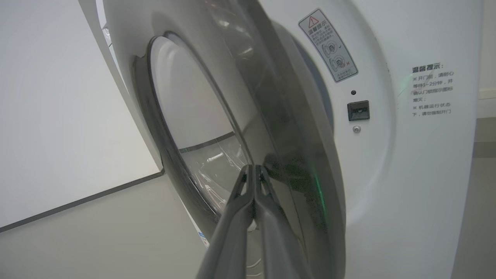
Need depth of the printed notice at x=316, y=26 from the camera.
18.5 centimeters.
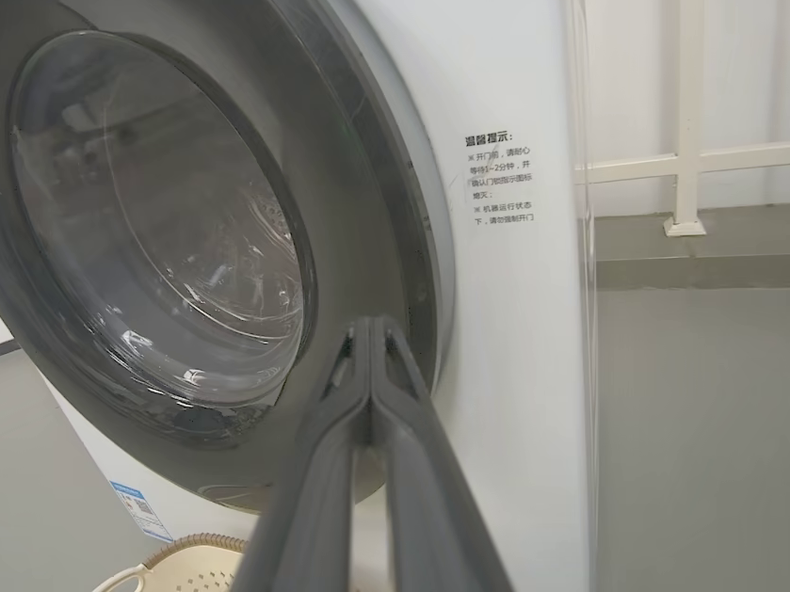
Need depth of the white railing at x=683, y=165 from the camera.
85.0 centimeters.
